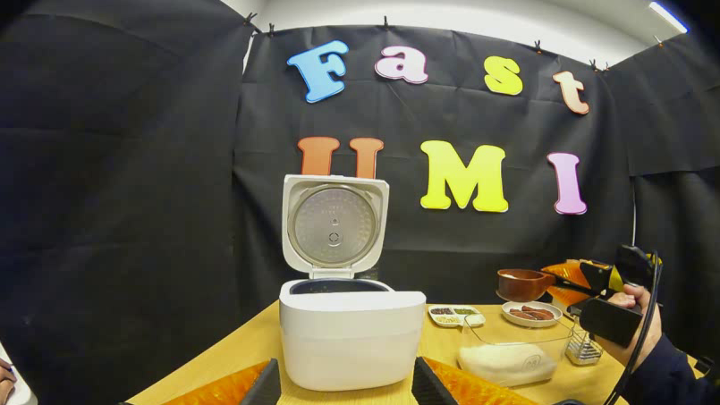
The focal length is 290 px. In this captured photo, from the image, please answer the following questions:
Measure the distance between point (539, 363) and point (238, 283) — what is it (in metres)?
0.98

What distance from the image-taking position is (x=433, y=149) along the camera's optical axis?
1008mm

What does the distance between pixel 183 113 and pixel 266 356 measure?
33.17 inches

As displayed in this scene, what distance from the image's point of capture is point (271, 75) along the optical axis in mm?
1057

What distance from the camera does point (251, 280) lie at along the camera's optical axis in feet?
3.15

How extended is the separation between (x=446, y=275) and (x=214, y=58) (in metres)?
1.26

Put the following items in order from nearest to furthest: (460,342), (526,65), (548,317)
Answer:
(460,342) → (548,317) → (526,65)

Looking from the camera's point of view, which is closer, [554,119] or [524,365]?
[524,365]

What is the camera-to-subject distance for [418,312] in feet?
1.24

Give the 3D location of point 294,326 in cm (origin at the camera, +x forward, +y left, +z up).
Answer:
(33.6, 8.7, -18.4)

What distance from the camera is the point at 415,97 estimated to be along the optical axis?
1.03m

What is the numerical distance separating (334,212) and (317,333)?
320mm

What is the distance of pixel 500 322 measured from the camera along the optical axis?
636mm

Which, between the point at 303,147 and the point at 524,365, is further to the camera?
the point at 303,147

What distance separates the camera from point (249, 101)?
102.6cm

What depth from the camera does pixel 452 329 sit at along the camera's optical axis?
60.8 cm

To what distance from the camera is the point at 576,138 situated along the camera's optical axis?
91.1cm

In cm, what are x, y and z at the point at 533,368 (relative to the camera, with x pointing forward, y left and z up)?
(32.2, -28.7, -29.1)

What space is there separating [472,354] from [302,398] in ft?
0.98

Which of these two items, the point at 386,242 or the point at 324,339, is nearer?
the point at 324,339

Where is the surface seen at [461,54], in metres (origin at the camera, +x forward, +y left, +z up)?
(1.048, -0.442, 0.756)

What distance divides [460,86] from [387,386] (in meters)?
1.16

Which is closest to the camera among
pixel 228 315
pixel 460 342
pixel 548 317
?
pixel 460 342
